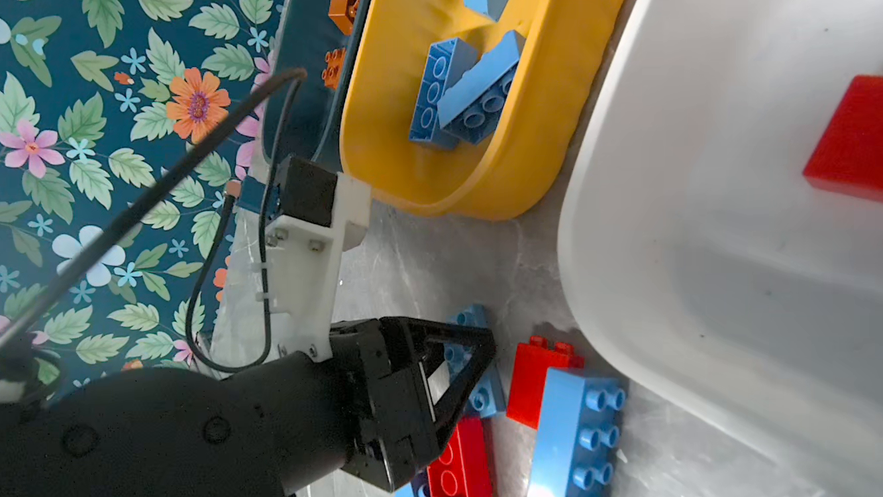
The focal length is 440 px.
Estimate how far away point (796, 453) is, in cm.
10.8
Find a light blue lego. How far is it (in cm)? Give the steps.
Pixel: (579, 433)
Endpoints: (535, 446), (610, 459)
Size in the image = √((610 - 535)² + (459 - 446)²) = 76 px
Physical size ≈ 3.5 cm
Depth = focal length · physical size / size in the image = 440 · 3.5 / 76 = 20.3 cm
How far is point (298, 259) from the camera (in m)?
0.206
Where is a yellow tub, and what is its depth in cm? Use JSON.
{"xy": [487, 181], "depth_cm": 21.1}
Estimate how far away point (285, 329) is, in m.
0.205
